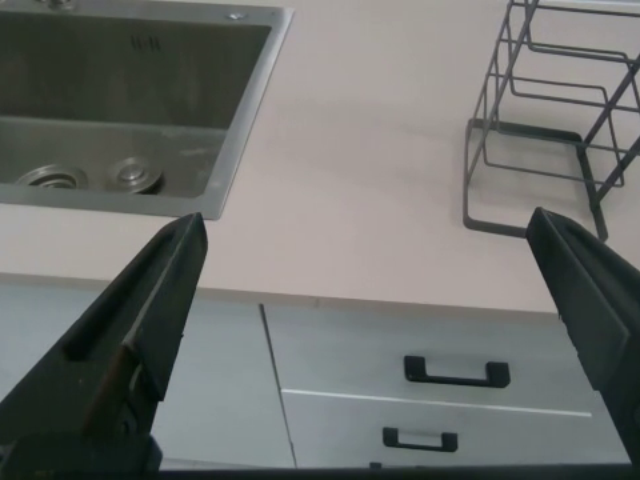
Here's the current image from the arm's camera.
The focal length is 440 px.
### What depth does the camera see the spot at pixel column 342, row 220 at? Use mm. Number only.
367

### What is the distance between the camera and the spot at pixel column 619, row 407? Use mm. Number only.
84

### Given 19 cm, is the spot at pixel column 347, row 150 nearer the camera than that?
no

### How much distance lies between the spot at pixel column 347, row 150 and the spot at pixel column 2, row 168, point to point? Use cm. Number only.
52.6

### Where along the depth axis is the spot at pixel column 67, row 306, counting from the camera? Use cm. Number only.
37.1

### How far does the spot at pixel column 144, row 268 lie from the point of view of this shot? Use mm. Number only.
99

